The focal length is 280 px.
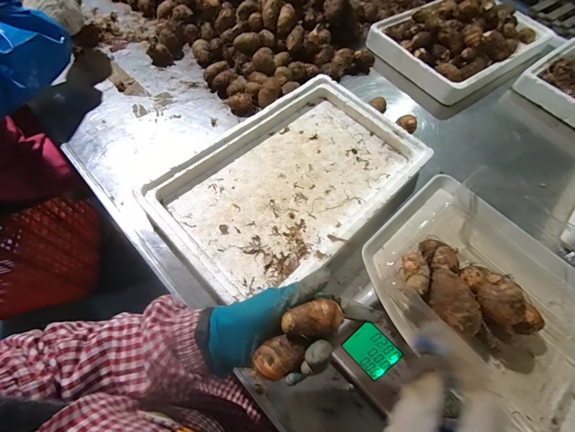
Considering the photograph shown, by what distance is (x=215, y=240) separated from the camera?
447 millimetres

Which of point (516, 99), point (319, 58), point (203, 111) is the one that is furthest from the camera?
point (516, 99)

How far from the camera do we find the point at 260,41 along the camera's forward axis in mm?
653

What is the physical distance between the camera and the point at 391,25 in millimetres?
774

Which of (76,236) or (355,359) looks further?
(76,236)

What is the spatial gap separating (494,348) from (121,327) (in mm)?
396

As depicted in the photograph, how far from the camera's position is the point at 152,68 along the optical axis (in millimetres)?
668

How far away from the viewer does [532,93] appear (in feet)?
2.334

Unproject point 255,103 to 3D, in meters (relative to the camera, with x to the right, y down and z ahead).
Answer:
(-0.069, -0.243, 0.612)

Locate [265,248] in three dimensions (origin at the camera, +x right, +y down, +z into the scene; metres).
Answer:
(-0.034, 0.051, 0.447)

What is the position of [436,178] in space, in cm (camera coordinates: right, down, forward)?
(21.2, -5.3, 40.1)

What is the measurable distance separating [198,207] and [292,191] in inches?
6.44

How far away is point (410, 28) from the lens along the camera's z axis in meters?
0.744

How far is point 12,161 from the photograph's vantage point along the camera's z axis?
23.06 inches

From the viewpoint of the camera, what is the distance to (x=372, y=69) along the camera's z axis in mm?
729

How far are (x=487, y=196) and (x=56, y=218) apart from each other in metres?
1.312

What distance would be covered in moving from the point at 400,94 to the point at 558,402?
0.627 metres

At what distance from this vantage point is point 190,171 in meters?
0.487

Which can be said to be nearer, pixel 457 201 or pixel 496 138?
pixel 457 201

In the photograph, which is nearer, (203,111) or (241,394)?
(241,394)

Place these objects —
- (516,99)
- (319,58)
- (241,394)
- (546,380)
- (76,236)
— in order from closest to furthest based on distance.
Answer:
(546,380), (241,394), (319,58), (516,99), (76,236)

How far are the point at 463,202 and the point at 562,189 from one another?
0.388 m

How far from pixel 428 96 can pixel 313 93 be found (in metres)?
0.320
